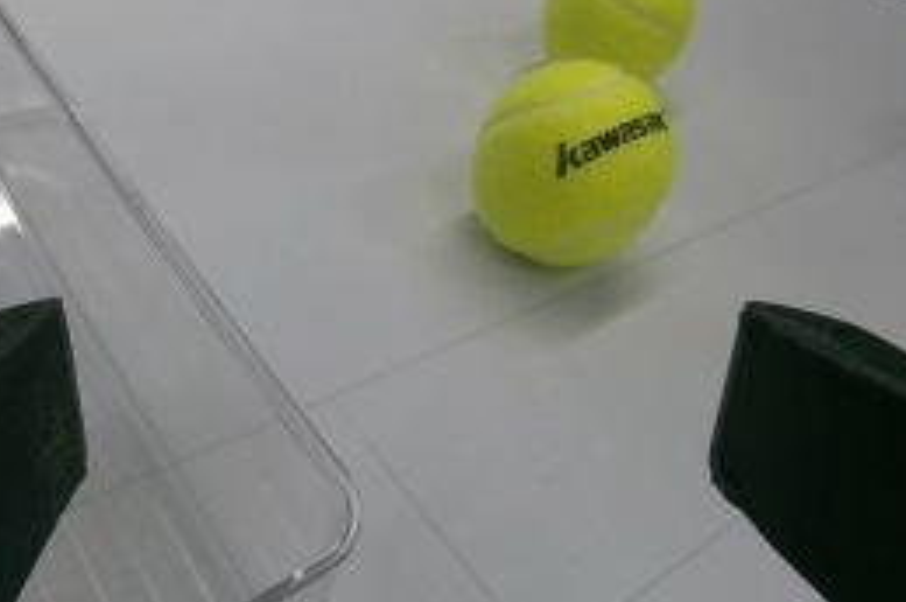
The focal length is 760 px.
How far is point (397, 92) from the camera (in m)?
0.34
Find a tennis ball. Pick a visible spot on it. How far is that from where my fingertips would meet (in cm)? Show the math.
Where the fingertips would meet: pixel (383, 373), depth ~ 10.8 cm
Tennis ball: pixel (575, 152), depth ~ 22.8 cm
Forward = object depth - fingertip depth = 22.8 - 10.8 = 12.0 cm
Right of the fingertips ~ 6.3 cm
Down from the fingertips ~ -7.2 cm
Total distance = sqrt(forward**2 + right**2 + down**2) = sqrt(12.0**2 + 6.3**2 + (-7.2)**2) = 15.3 cm
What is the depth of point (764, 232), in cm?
30.7
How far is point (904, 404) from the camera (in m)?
0.07
